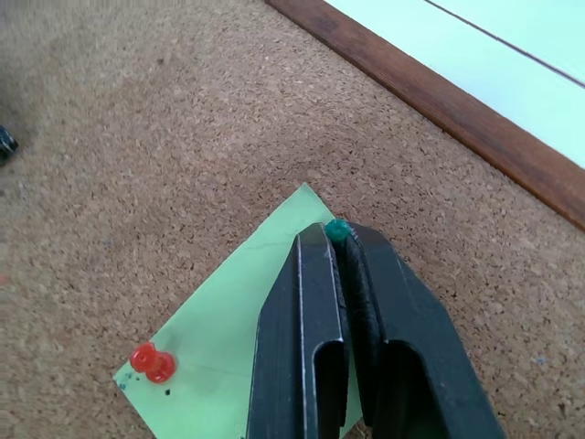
**Please verify whether the lens is less than 5 cm from the spot at pixel [433, 281]. Return a boolean.**
false

**Depth reading at the spot at pixel [368, 189] in cm?**
11.4

**Calculate the distance from the spot at pixel [113, 219] to the spot at pixel [368, 189]. Use cm.**
8.2

